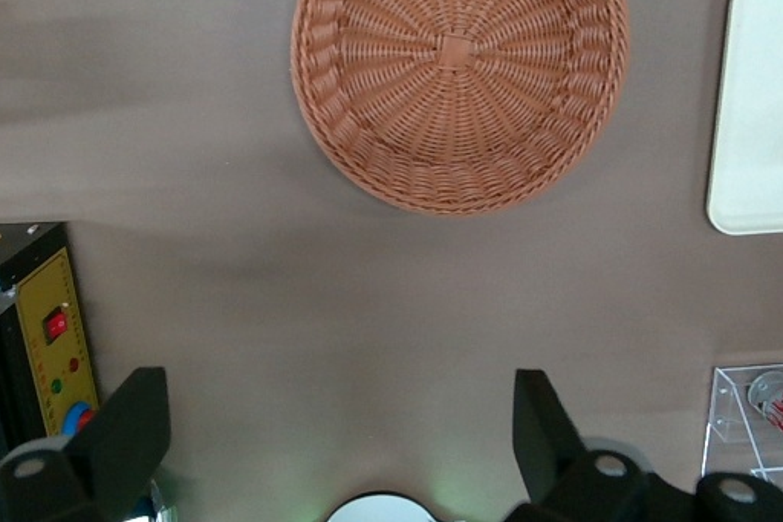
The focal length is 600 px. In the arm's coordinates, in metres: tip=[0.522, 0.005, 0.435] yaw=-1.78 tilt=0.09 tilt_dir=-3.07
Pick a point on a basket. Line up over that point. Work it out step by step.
Basket: at (459, 40)
Where the gripper would land: (362, 134)
Error right in the image ~ 0.092 m
Error up in the image ~ 0.085 m
Image right, in the arm's axes = (cos(yaw), sin(yaw)) = (cos(-1.78), sin(-1.78)) = (-0.208, -0.978)
Image up, in the arm's axes = (-sin(yaw), cos(yaw)) = (0.978, -0.208)
Move = error right * image right + error up * image up = 0.092 * (-0.208, -0.978) + 0.085 * (0.978, -0.208) = (0.064, -0.108) m
Goal = tip + move = (0.522, 0.005) + (0.064, -0.108) = (0.586, -0.103) m
Length of the move = sqrt(0.064**2 + (-0.108)**2) = 0.126 m
Lined up before moving (within 0.02 m)? 0.126 >= 0.02, so no
